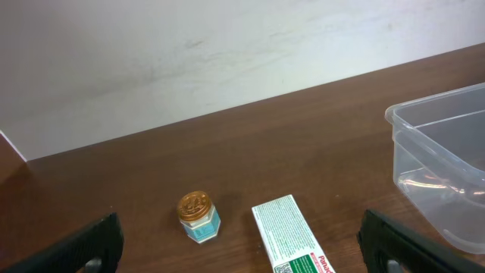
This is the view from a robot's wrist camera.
Q1. If the goal is to move the gripper toward the small gold-lidded jar, is the correct sideways direction left or right?
A1. left

Q2. moving the gripper 9 centimeters forward: do the fingertips end up short of the container @ column 436, row 121? Reply YES or NO.
A2. YES

Q3. Where is the container @ column 436, row 121 relative to the box @ column 293, row 249 in the image, left or right?
A3. right

Q4. In the image, is the box @ column 293, row 249 up or down from the small gold-lidded jar?
A4. down

Q5. To bring the small gold-lidded jar over to the container @ column 436, row 121, does the robot need to move it down or up in the image?
A5. up

